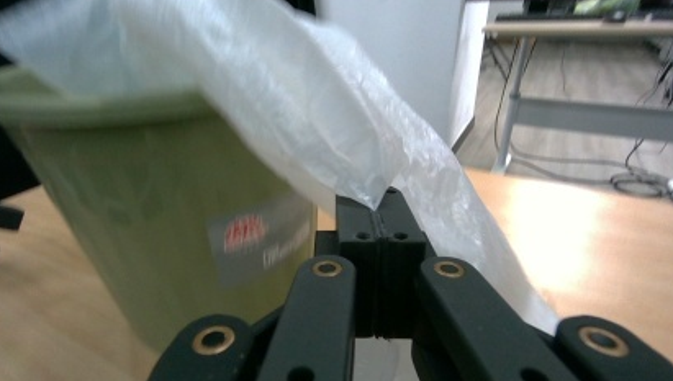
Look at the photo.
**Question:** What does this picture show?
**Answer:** A black robot gripper is pinching a thin white plastic bag beside a green bin on a wooden surface.

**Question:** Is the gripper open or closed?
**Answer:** Closed, pinching white plastic

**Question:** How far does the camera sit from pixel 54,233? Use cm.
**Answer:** About 41.3 centimetres

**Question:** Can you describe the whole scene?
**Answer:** A black gripper holds a translucent white plastic bag that drapes over the rim of a green bin with a grey and red label. The bin stands on a light wooden surface that reflects bright light on the right. In the background there is a desk with a metal frame, with cables lying on the floor around it.

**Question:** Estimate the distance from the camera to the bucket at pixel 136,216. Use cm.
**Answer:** About 18.1 centimetres

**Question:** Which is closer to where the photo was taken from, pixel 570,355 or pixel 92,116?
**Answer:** Pixel 570,355

